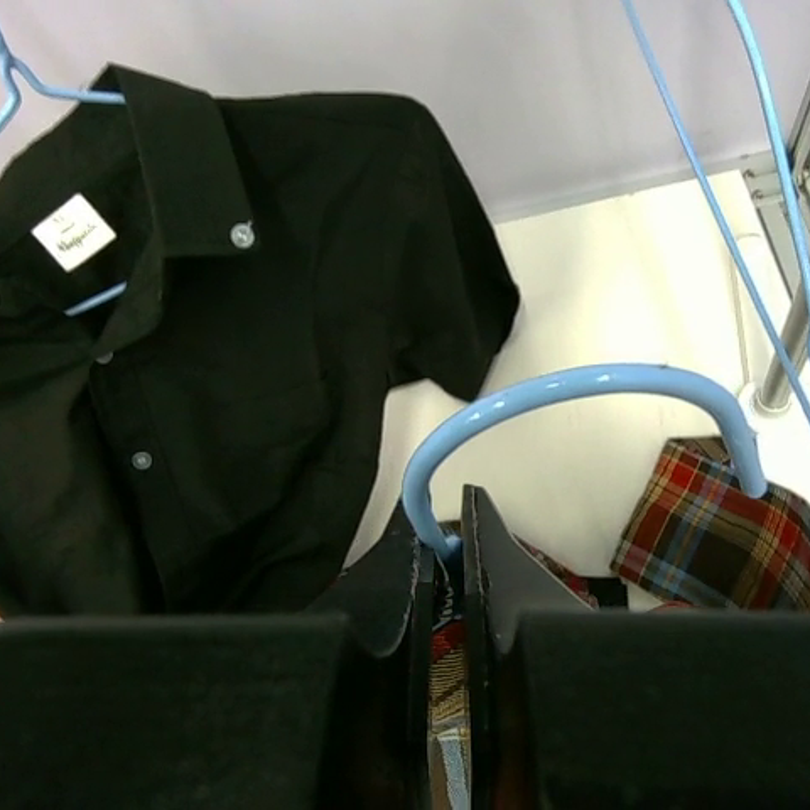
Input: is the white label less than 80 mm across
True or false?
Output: true
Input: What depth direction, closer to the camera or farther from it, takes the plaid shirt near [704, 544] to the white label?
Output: closer
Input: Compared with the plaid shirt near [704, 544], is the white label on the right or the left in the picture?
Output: left
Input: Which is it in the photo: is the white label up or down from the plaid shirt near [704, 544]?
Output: up
